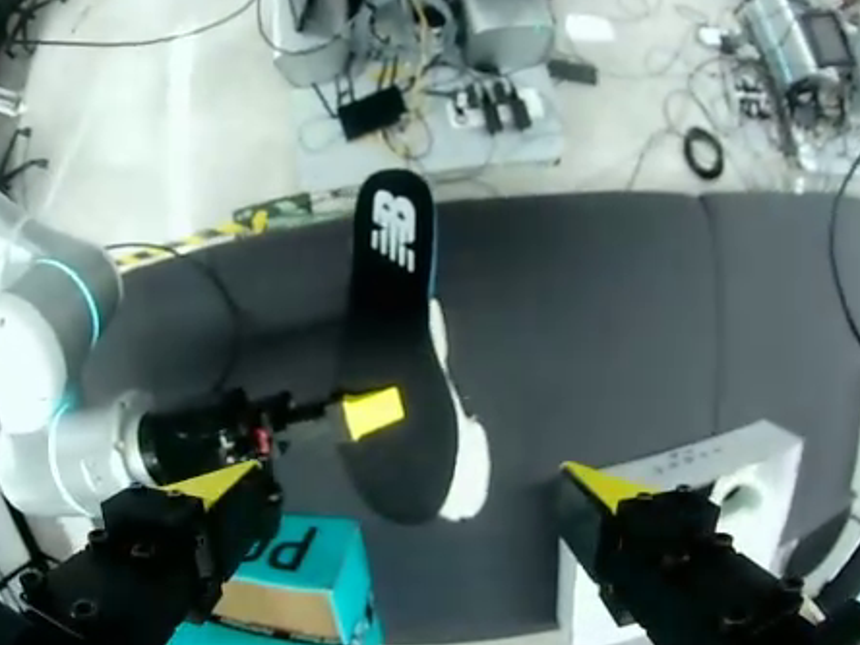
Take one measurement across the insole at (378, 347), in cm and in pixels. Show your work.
Physical size ≈ 6.3 cm
Edges: (339, 350), (432, 344)
Size in the image = √((432 - 339)² + (350 - 344)²) = 93 px
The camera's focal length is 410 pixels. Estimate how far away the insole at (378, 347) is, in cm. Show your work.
Depth = focal length · physical size / size in the image = 410 · 6.3 / 93 = 27.8 cm
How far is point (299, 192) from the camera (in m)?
1.26
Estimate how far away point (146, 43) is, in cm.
123.0
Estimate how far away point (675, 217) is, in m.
0.46
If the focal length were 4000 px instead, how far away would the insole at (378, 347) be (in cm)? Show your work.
Depth = focal length · physical size / size in the image = 4000 · 6.3 / 93 = 271.0 cm
